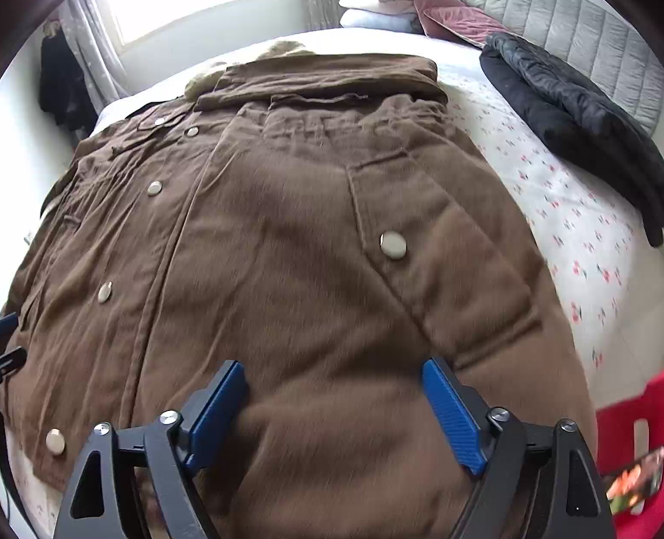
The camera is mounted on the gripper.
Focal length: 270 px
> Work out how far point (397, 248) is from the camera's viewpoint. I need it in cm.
13.3 centimeters
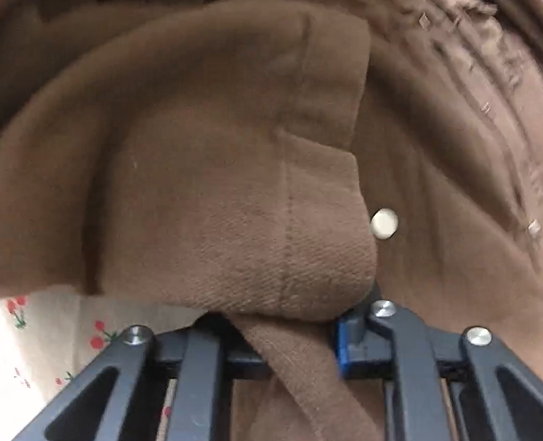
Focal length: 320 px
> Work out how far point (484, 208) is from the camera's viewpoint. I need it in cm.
17.2 centimeters
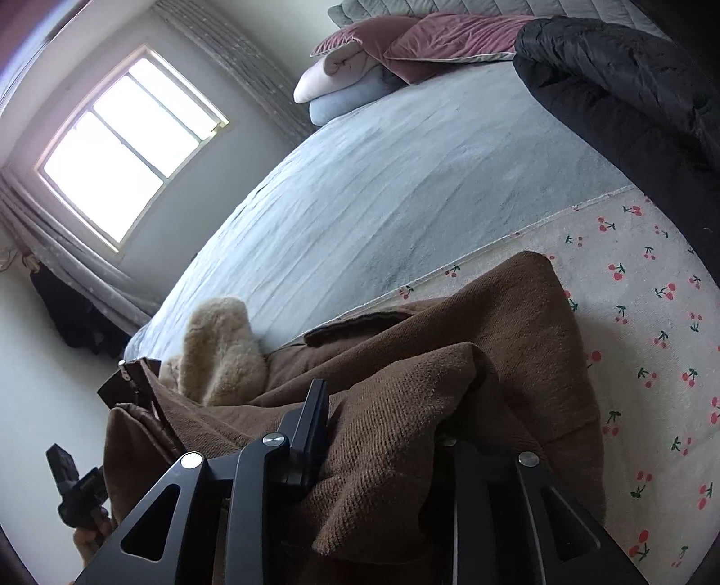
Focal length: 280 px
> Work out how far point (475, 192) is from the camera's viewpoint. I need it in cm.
23.0 centimeters
